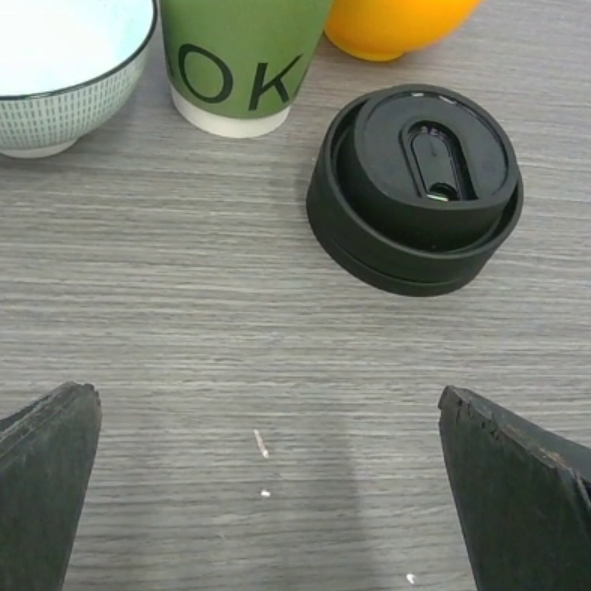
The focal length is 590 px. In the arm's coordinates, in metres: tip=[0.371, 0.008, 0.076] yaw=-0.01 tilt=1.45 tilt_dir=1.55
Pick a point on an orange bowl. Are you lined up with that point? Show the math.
Orange bowl: pixel (393, 11)
Going straight down, the gripper lands at: (244, 479)
Error right in the picture ≈ 0.060 m
Error up in the picture ≈ 0.213 m
Picture right, in the arm's axes = (cos(yaw), sin(yaw)) = (cos(-0.01), sin(-0.01)) = (1.000, -0.010)
Picture up, in the arm's axes = (-sin(yaw), cos(yaw)) = (0.010, 1.000)
Move = error right · picture right + error up · picture up = 0.060 · (1.000, -0.010) + 0.213 · (0.010, 1.000) = (0.062, 0.212) m
New position = tip + move = (0.371, 0.008) + (0.062, 0.212) = (0.433, 0.220) m
Distance to move = √(0.062² + 0.212²) = 0.221 m
Lined up (within 0.02 m)? 0.221 ≥ 0.02, so no
